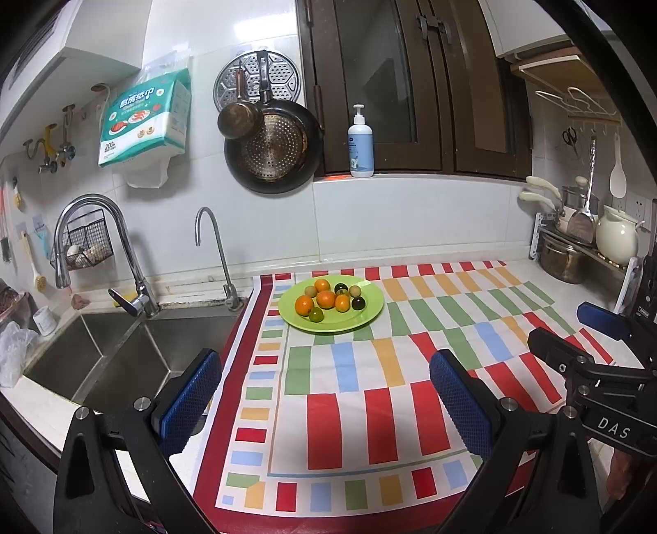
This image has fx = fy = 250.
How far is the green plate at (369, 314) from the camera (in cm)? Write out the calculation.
True size ≈ 22.1 cm
Edges: (277, 306), (384, 302)
Size in the image = √((384 − 277)² + (306 − 302)²) = 107 px
Distance = focal length × true size ÷ size in the image = 250 × 22.1 ÷ 107 = 51.6 cm
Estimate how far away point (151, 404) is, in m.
0.06
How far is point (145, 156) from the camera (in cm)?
41.0
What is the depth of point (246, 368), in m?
0.38
